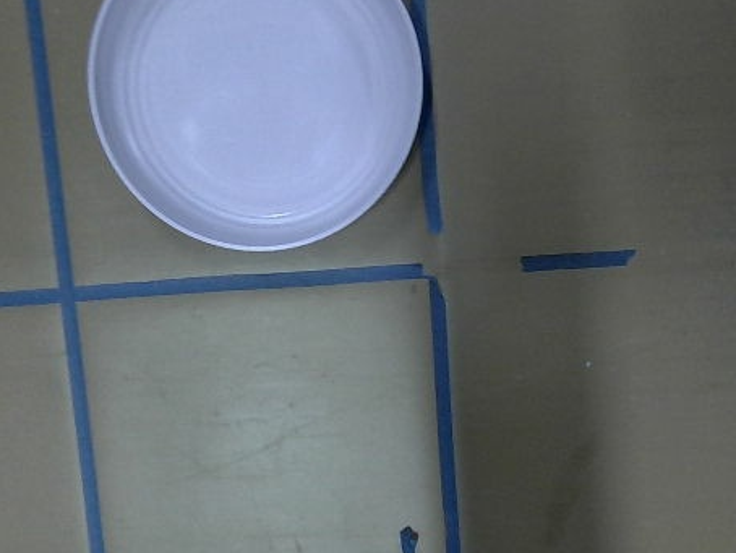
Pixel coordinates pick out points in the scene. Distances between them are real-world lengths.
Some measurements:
<question>Report the point-to-point distance between pixel (250, 505) and pixel (693, 222). Tell me briefly.</question>
<answer>~0.350 m</answer>
<question>the depth at pixel (620, 94)? Tell me briefly.</question>
<answer>Its depth is about 0.469 m.</answer>
<question>Let me check the distance from pixel (620, 94) to pixel (475, 294). Tell me briefly.</question>
<answer>~0.155 m</answer>
<question>Give me the range from the camera to pixel (182, 458). Tell me briefly.</question>
<answer>Roughly 0.520 m from the viewpoint.</answer>
